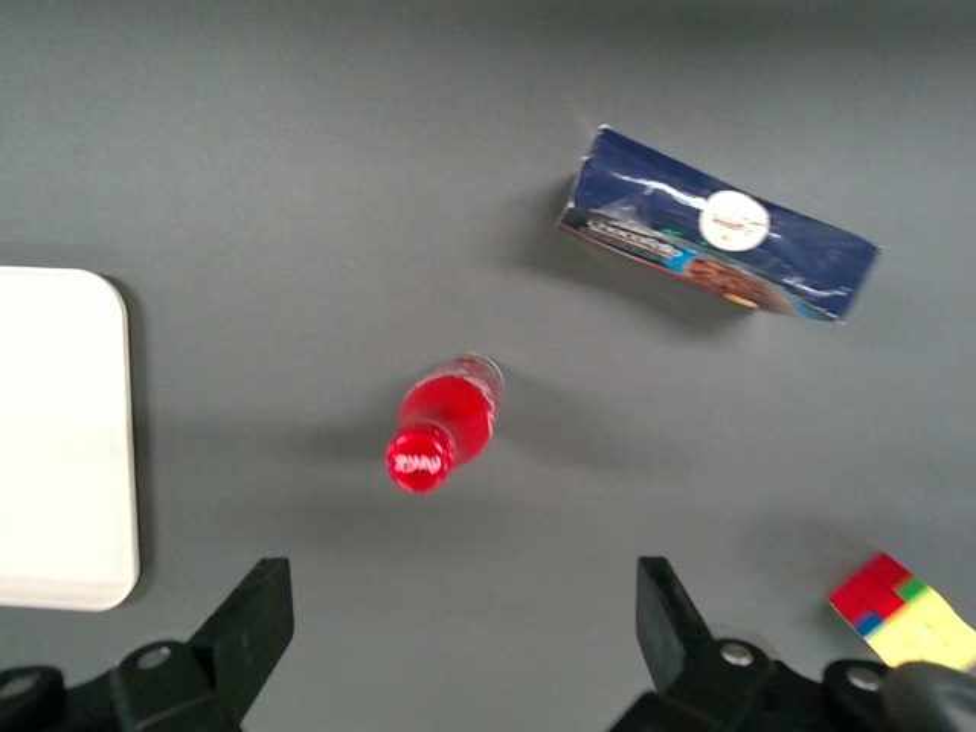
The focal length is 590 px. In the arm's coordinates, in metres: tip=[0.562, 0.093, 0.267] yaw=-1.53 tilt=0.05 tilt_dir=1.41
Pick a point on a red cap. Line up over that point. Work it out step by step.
Red cap: at (421, 450)
Spot straight below the gripper: (493, 425)
Error right in the picture ≈ -0.027 m
Error up in the picture ≈ 0.006 m (measured parallel to the ground, though from here the point appears below the landing spot)
Picture right, in the arm's axes = (cos(yaw), sin(yaw)) = (cos(-1.53), sin(-1.53)) = (0.041, -0.999)
Picture up, in the arm's axes = (-sin(yaw), cos(yaw)) = (0.999, 0.041)
Move = error right · picture right + error up · picture up = -0.027 · (0.041, -0.999) + 0.006 · (0.999, 0.041) = (0.005, 0.027) m
Goal = tip + move = (0.562, 0.093) + (0.005, 0.027) = (0.567, 0.120) m
Distance to move = √(0.005² + 0.027²) = 0.027 m
Lined up before the move (within 0.02 m)? 0.027 ≥ 0.02, so no
